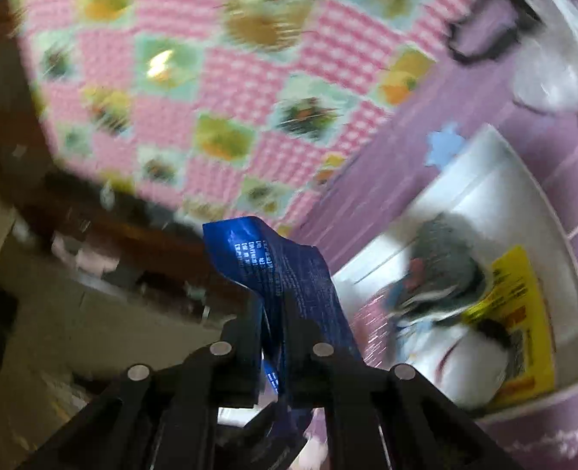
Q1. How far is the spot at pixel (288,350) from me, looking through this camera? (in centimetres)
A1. ~7.9 centimetres

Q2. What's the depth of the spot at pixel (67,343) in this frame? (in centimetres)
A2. ~204.6 centimetres

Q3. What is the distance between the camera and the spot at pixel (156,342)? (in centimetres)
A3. ~248.9 centimetres

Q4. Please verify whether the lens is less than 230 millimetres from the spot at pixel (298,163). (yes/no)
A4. no

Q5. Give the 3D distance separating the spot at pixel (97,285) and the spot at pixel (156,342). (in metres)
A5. ~1.637 metres

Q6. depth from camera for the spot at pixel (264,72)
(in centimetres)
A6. ~33.1 centimetres

